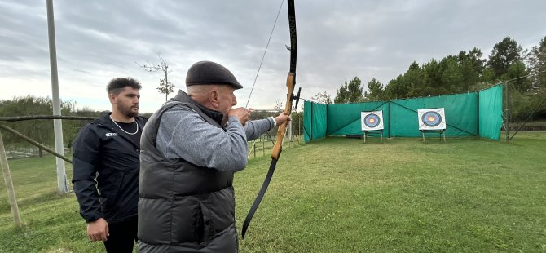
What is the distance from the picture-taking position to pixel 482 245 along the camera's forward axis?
7.68ft

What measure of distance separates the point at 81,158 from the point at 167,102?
0.92m

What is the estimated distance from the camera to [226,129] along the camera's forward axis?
3.49ft

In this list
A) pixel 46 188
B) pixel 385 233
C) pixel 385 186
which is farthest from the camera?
pixel 46 188

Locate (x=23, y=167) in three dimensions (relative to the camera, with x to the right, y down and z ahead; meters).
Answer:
(-12.79, 2.11, 14.20)

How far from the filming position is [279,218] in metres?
3.12

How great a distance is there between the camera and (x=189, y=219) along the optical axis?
1036 mm

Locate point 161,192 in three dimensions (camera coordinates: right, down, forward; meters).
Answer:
(-0.42, 0.25, 1.04)

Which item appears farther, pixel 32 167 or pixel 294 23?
pixel 32 167

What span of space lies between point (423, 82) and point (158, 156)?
26.1 metres

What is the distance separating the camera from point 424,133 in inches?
499

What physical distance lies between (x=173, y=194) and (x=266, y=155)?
7.75m

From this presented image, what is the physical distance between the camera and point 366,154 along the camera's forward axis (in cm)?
778

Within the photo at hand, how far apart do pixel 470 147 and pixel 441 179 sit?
16.0 feet

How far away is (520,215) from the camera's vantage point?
9.54ft

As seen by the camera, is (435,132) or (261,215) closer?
(261,215)

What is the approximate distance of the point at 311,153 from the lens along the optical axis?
8422 millimetres

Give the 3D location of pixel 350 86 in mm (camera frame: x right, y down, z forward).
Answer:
(7108, -3684, 25328)

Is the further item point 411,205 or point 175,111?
point 411,205

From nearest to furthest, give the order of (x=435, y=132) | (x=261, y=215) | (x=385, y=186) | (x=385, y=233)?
(x=385, y=233) < (x=261, y=215) < (x=385, y=186) < (x=435, y=132)

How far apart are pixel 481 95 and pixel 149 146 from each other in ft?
43.4

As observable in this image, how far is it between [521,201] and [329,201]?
7.34 ft

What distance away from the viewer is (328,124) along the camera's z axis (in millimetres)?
14664
